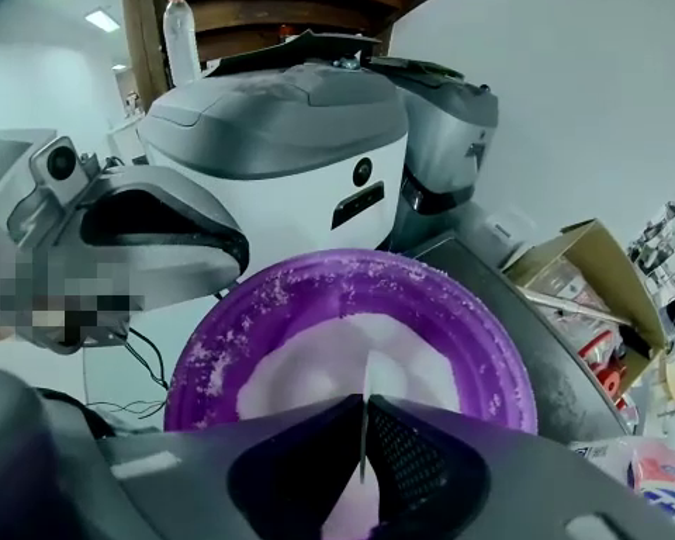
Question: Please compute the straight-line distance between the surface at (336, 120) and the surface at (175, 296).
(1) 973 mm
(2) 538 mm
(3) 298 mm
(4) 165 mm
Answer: (3) 298 mm

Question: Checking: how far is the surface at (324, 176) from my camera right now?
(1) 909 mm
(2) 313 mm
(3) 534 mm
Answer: (2) 313 mm

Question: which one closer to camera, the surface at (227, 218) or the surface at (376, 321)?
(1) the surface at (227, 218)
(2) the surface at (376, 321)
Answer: (1) the surface at (227, 218)

